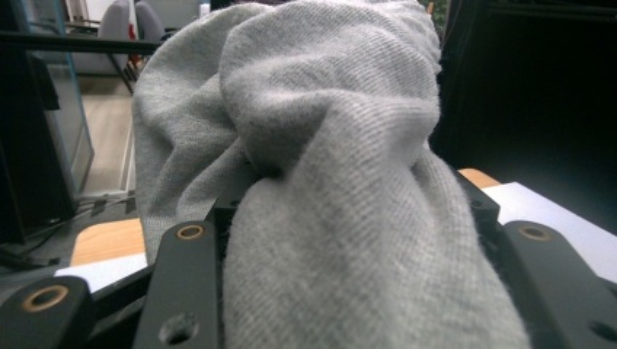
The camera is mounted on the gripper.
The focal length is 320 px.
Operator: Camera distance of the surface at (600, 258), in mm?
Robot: About 474 millimeters.
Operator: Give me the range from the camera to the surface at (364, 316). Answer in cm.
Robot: About 5.2 centimeters.
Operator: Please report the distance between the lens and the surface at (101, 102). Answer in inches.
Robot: About 109.2 inches.
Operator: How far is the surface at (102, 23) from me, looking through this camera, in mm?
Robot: About 2993 millimeters.
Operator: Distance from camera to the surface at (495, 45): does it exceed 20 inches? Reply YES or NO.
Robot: YES.
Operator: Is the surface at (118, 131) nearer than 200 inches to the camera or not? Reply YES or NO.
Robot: YES.
